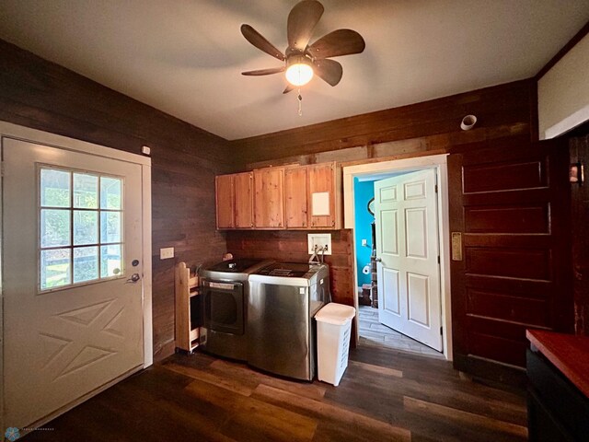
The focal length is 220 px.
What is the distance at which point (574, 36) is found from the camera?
149 centimetres

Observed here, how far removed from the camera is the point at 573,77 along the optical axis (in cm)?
155

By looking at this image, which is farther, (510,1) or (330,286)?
(330,286)

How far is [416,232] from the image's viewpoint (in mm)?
2619

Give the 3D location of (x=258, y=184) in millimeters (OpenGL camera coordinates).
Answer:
(-459, 459, -2834)

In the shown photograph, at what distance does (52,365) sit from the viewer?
163 centimetres

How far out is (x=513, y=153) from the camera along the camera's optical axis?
1.87 meters

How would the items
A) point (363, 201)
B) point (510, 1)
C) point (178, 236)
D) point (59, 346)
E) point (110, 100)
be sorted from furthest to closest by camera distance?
point (363, 201) → point (178, 236) → point (110, 100) → point (59, 346) → point (510, 1)

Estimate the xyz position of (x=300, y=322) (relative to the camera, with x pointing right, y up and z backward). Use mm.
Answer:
(54, -915, -2018)

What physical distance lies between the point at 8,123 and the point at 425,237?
3586 mm

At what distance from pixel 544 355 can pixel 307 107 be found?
252 cm

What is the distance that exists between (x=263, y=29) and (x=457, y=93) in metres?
1.95

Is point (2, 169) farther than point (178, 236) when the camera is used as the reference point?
No

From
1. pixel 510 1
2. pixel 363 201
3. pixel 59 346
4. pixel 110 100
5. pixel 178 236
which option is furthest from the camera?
pixel 363 201

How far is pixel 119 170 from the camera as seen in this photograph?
2.04 m

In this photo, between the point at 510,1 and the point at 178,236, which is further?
the point at 178,236

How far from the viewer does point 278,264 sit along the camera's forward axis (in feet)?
8.57

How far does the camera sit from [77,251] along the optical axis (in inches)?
70.1

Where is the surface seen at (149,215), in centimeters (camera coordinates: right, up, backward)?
(-148, 6, -229)

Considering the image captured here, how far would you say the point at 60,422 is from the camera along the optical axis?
161cm

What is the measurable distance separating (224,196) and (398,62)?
2393 mm

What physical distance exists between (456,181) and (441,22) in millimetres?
1263

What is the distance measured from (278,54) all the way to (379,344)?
299 cm
